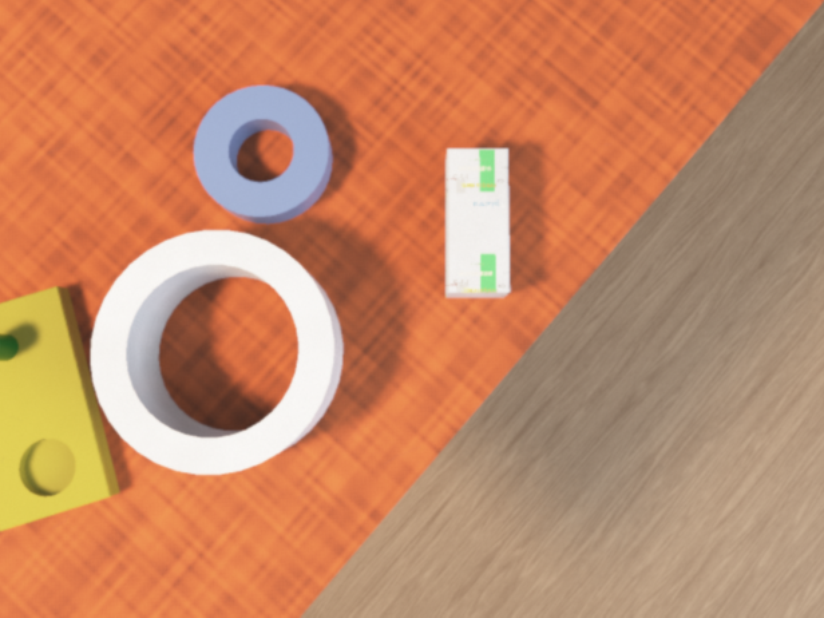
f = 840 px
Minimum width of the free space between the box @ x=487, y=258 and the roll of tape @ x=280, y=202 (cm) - 5.8 centimetres
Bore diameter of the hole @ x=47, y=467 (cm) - 2.7 centimetres
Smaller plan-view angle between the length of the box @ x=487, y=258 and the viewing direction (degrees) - 3°
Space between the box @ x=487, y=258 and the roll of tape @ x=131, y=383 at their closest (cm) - 5.4 centimetres
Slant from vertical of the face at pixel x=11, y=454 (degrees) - 90°
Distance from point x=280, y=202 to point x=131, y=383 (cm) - 10.8 centimetres
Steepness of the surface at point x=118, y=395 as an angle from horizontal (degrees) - 0°
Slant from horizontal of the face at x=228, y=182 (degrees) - 0°
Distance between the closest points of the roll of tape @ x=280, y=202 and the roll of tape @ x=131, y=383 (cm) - 1.3 centimetres
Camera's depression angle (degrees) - 86°
